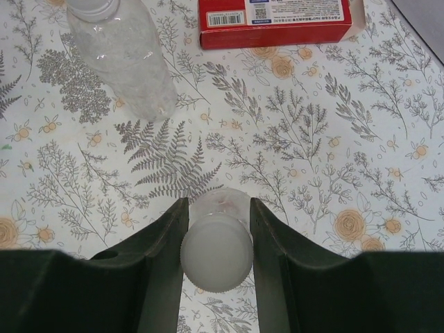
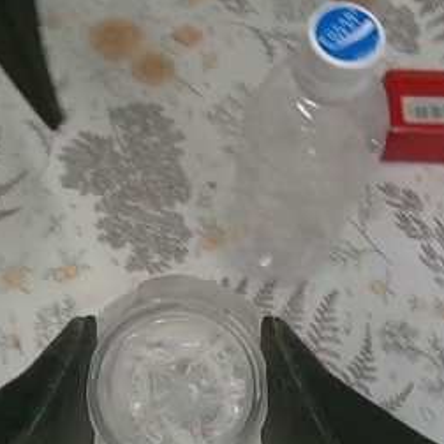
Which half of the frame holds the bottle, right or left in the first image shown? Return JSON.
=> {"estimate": "left"}
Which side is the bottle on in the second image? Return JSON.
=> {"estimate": "right"}
